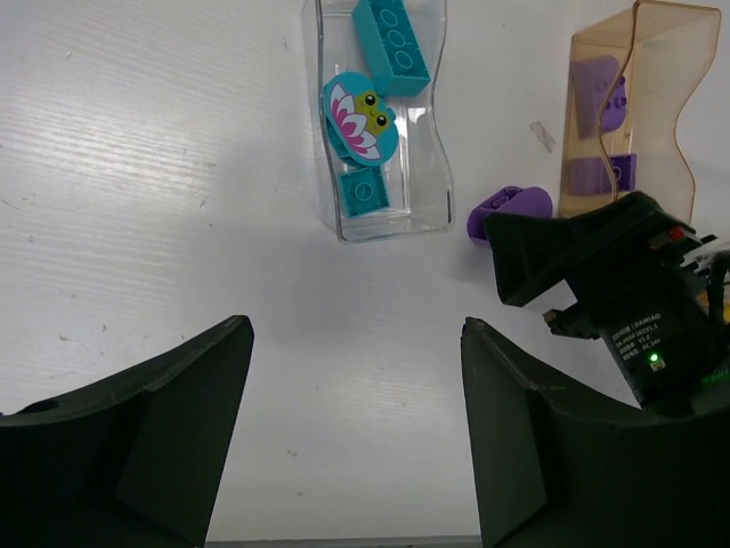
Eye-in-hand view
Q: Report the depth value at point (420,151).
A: 34.7 cm or so.
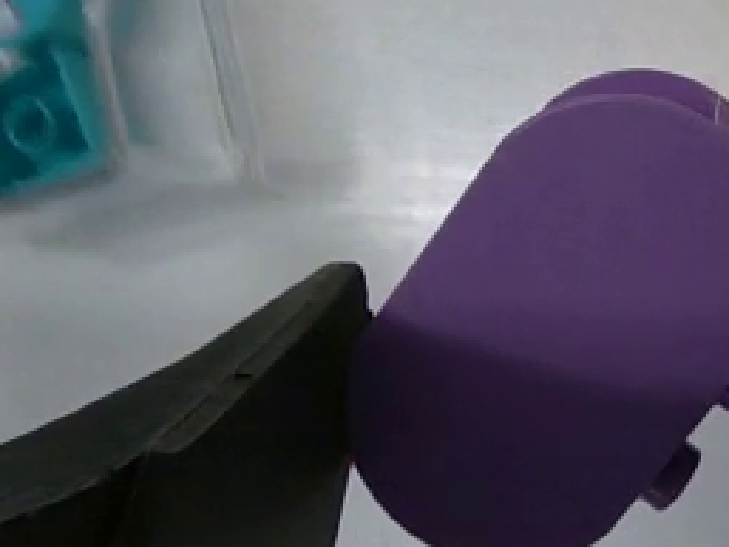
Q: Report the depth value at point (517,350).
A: 12.9 cm or so.
